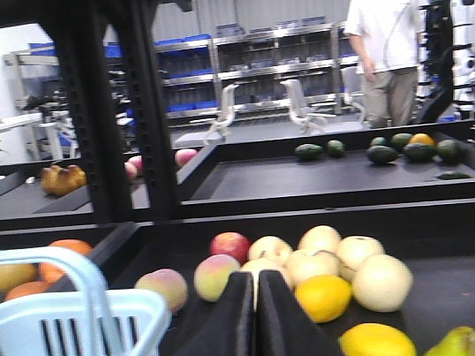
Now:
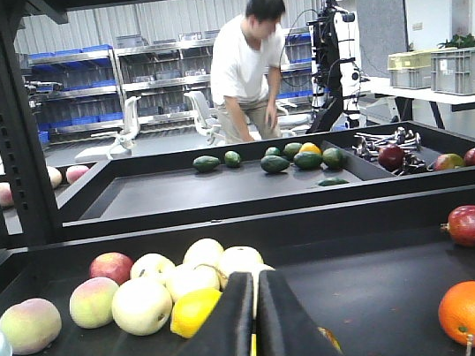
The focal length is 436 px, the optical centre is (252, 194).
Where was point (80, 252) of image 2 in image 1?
[200, 229]
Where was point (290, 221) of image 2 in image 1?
[409, 214]
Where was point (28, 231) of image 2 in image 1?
[154, 206]
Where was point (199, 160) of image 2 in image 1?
[302, 148]
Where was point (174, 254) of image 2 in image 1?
[289, 239]
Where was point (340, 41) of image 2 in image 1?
[455, 26]
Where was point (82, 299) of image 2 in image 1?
[207, 274]
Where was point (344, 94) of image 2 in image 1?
[456, 83]
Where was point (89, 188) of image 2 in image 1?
[200, 170]
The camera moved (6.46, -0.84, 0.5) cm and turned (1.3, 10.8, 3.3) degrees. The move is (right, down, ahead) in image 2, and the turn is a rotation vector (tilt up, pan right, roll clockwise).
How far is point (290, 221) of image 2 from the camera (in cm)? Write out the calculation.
In image 1: (409, 214)
Lens distortion: small
With the camera's turn undone = (409, 214) rotated by (-1.3, -10.8, -3.3) degrees = (322, 216)
Parallax in x = 322 - 290 = 32 px
Pixels from centre = 322 - 252 = 70 px
Depth = (focal length * move right - pixels from centre * move ahead) / parallax = (436 * 6.46 - 70 * 0.5) / 32 = (2816.56 - 35) / 32 = 2781.56 / 32 = 86.9 cm
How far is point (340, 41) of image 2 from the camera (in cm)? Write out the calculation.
In image 1: (455, 26)
Lens distortion: small
With the camera's turn undone = (455, 26) rotated by (-1.3, -10.8, -3.3) degrees = (352, 39)
Parallax in x = 352 - 340 = 12 px
Pixels from centre = 352 - 252 = 100 px
Depth = (focal length * move right - pixels from centre * move ahead) / parallax = (436 * 6.46 - 100 * 0.5) / 12 = (2816.56 - 50) / 12 = 2766.56 / 12 = 230.5 cm
